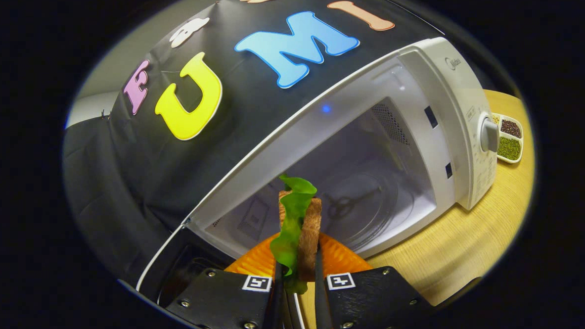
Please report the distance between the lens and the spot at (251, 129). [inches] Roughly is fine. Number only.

17

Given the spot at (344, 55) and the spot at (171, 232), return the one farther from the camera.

spot at (171, 232)

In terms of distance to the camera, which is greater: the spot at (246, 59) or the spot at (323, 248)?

spot at (246, 59)

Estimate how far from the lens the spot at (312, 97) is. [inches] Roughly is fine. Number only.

16

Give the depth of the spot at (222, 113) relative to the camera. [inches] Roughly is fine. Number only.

17

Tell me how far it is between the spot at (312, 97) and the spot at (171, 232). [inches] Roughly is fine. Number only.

37

